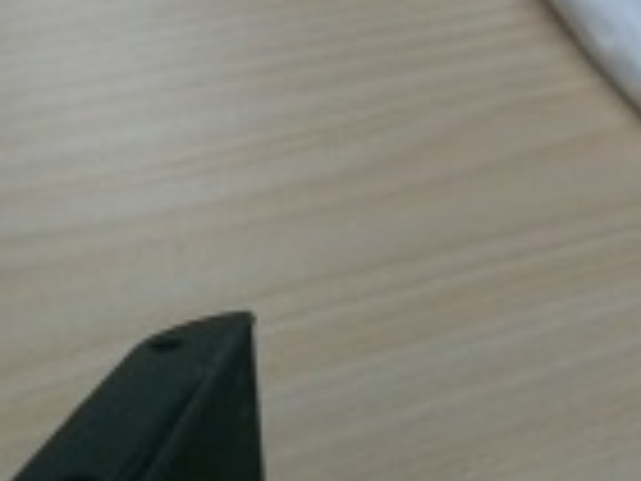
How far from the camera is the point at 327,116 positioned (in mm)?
225

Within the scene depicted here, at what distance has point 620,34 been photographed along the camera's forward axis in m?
0.23

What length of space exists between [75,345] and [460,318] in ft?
0.22

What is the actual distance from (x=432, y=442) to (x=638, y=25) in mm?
135

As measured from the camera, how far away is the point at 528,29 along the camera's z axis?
25.0cm

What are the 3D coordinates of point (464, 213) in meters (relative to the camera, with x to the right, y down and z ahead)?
(0.030, -0.006, 0.201)

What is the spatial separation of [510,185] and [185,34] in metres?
0.09

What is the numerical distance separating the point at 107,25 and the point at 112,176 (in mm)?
56

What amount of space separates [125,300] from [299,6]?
10.3 centimetres

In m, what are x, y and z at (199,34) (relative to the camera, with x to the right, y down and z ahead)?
(-0.027, -0.049, 0.249)

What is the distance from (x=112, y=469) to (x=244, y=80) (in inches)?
6.70

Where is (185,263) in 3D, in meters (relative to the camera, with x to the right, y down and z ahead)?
(-0.024, 0.005, 0.193)

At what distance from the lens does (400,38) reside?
0.25m

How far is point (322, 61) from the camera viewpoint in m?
0.24

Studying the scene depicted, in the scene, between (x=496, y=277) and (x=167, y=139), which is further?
(x=167, y=139)

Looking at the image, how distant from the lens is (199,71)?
0.24 meters

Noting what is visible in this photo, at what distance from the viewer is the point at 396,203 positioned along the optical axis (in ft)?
0.67

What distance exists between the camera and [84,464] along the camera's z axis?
2.92 inches

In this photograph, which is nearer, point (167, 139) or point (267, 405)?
point (267, 405)

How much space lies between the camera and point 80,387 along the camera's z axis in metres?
0.17

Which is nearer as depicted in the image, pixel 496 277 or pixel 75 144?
pixel 496 277
